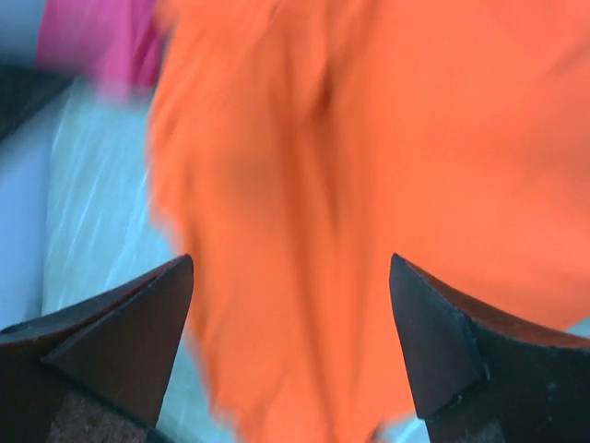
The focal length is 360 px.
fingertip distance (the orange cloth at (333, 136)) (cm)	22.1
